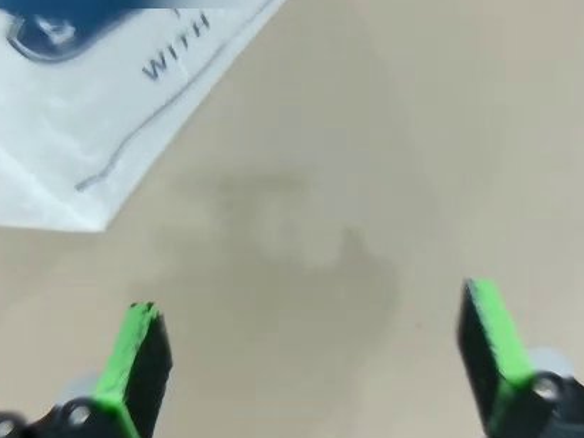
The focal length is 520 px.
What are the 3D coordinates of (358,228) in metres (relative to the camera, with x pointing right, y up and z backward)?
(0.043, -0.006, -0.328)

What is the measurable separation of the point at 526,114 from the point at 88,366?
346mm

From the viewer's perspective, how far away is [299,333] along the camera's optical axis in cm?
32.2

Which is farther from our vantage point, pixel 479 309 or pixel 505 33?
pixel 505 33

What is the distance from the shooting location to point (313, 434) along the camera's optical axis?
0.318m

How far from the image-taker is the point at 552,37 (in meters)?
0.347

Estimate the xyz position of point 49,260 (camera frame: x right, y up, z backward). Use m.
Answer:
(-0.159, -0.029, -0.315)

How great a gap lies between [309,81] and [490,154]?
13.4 centimetres

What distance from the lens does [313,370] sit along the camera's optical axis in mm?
321

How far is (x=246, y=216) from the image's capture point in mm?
325

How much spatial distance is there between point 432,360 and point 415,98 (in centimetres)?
17.3

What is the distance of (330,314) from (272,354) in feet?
0.146

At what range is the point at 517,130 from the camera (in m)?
0.340

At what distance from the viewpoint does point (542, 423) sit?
3.29 inches

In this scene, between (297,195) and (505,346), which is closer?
(505,346)

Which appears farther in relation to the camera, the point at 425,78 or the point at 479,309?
the point at 425,78

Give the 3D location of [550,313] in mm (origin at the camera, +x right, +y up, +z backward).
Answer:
(183, -68, -332)

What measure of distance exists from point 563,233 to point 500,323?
0.867 ft

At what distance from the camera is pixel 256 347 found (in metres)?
0.320

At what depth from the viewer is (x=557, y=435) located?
8.9 centimetres

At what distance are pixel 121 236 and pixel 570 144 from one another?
0.321 m
